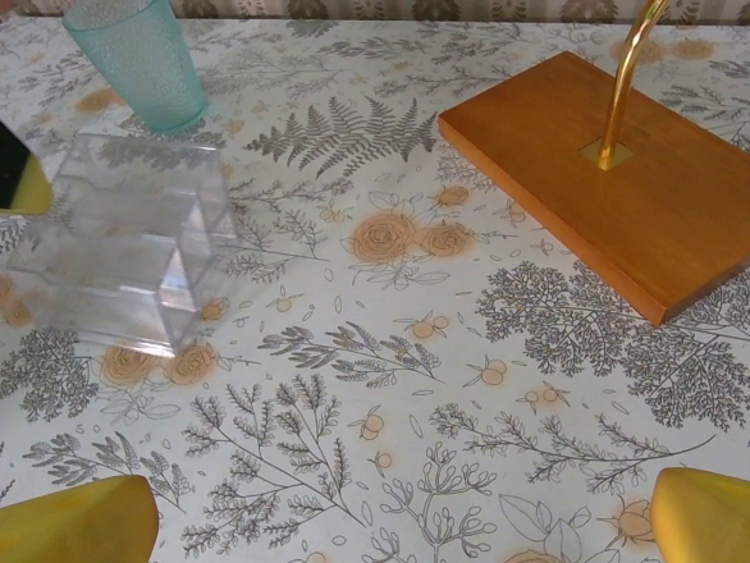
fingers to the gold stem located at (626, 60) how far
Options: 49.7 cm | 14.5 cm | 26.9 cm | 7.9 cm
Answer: 26.9 cm
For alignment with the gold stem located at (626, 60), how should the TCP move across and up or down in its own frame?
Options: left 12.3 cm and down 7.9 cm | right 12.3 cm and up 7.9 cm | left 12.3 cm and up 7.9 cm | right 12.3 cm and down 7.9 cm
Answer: right 12.3 cm and up 7.9 cm
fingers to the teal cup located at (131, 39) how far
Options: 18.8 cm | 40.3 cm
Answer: 40.3 cm
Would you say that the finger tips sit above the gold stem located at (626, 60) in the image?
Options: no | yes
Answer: no
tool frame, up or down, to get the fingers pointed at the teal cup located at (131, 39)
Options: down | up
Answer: up
